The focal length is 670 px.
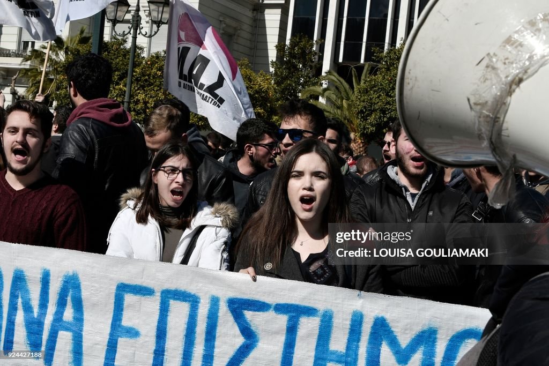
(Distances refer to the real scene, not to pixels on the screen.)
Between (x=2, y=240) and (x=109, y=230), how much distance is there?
538mm

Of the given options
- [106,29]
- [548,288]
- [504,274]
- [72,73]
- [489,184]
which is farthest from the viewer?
[106,29]

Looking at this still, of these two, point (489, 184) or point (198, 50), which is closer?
point (489, 184)

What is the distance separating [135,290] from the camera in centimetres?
320

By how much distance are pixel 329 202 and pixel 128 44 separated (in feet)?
97.3

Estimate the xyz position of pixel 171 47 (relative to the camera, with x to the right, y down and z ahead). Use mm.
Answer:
(-869, -1144, 5672)

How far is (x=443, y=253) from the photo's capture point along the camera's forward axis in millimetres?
3211

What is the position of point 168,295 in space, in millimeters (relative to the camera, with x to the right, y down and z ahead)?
(-500, 531, 3162)

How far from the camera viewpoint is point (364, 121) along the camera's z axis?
81.3 feet

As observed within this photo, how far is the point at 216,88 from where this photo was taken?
5.67 meters

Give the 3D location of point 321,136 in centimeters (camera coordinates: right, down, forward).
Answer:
(33, -33, 468)

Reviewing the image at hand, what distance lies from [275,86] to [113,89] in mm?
7877

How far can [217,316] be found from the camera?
311 centimetres

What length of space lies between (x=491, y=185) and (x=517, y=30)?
115cm

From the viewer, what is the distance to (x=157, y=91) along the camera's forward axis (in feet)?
72.0

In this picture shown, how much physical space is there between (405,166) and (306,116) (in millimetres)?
1309

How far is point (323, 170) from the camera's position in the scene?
3129 mm

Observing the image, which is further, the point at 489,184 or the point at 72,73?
the point at 72,73

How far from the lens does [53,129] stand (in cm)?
614

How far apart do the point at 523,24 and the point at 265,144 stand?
358 centimetres

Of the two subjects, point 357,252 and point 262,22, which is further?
point 262,22

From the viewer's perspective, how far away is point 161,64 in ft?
74.8

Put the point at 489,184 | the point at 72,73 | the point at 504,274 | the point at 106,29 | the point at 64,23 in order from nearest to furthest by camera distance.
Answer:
1. the point at 504,274
2. the point at 489,184
3. the point at 72,73
4. the point at 64,23
5. the point at 106,29
